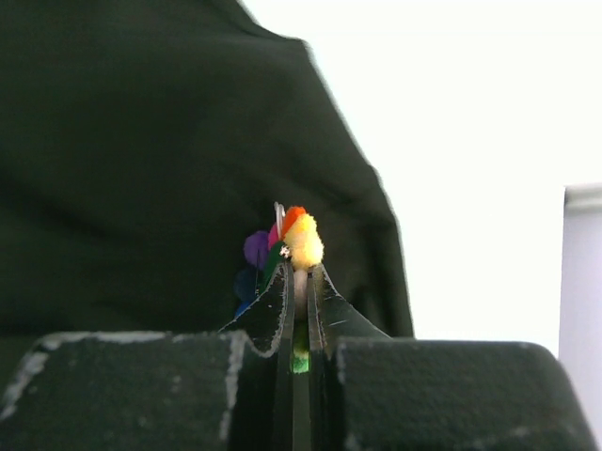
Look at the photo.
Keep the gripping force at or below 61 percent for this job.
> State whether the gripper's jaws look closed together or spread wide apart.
closed together
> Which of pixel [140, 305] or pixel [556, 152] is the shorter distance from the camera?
Pixel [140, 305]
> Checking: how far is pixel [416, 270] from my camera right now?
9.9 inches
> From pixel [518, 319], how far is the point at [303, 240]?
11.7 inches
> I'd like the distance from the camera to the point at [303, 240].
5.5 inches
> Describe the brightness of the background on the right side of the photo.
very bright, overexposed white
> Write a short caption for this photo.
Gripper at a colorful fuzzy object on dark fabric
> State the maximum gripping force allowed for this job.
61 percent
